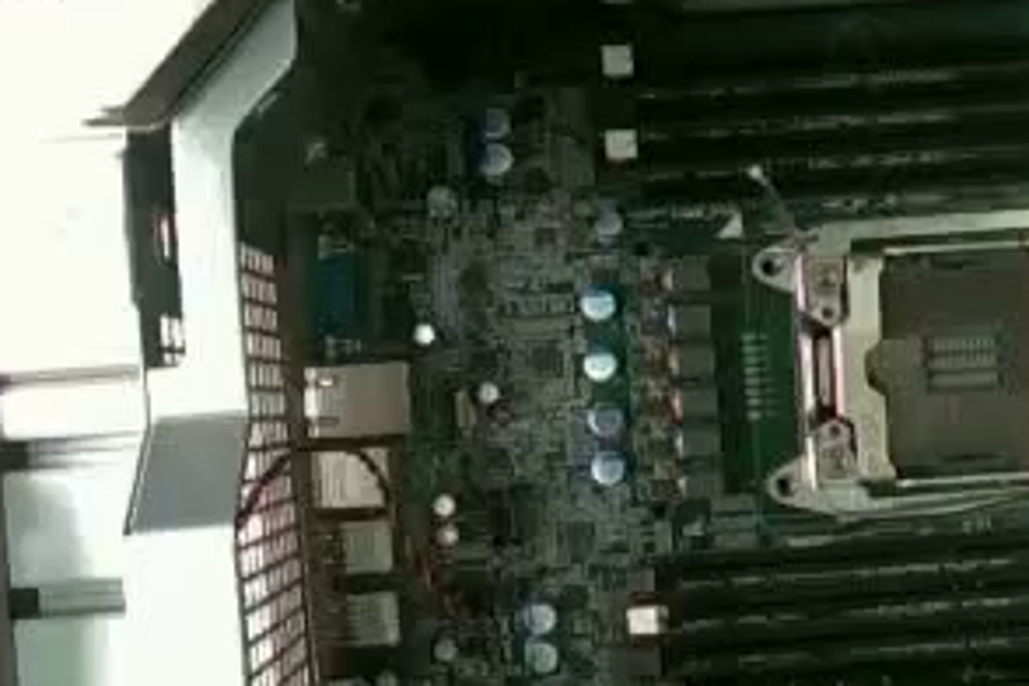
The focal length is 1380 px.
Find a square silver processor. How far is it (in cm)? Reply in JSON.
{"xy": [964, 337], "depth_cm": 35.0}
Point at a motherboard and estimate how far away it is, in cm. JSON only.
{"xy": [925, 442], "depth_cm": 35.1}
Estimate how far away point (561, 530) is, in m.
0.352
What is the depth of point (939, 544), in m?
0.352
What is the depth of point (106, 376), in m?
0.367
